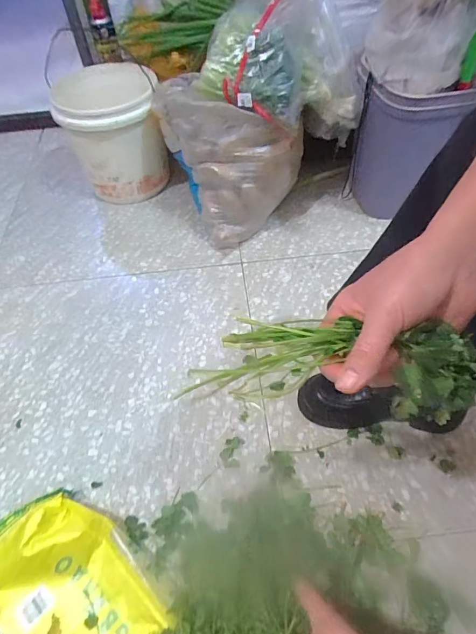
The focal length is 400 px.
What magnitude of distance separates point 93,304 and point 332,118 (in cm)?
70.7

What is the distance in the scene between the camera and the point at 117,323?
875 mm

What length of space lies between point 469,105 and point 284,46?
1.293 feet

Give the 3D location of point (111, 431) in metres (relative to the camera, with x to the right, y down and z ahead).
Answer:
(-0.226, 0.205, 0.717)

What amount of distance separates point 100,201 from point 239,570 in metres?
1.004

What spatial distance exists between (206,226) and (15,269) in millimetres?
494

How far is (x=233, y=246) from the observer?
1.010 m

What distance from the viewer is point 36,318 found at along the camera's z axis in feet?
2.964

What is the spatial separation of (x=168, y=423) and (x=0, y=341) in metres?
0.434

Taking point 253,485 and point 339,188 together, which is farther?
point 339,188

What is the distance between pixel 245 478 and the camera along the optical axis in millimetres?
648

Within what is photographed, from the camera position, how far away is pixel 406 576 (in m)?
0.563

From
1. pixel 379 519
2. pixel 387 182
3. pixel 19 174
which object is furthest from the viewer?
pixel 19 174

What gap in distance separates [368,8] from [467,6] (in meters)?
0.340

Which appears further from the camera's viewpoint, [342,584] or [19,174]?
[19,174]

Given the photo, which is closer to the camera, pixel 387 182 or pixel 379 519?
pixel 379 519

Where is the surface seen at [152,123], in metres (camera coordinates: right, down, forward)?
(-0.212, -0.481, 0.999)

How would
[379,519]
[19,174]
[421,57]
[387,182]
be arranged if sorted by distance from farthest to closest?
[19,174], [387,182], [421,57], [379,519]

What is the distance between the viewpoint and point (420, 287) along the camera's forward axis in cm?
27.3

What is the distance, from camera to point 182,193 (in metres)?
1.162

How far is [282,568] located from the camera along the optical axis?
552 millimetres

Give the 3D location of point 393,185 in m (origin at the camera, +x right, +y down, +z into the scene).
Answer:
(0.387, -0.327, 0.999)

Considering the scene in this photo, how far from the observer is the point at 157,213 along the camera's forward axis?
114.6 cm
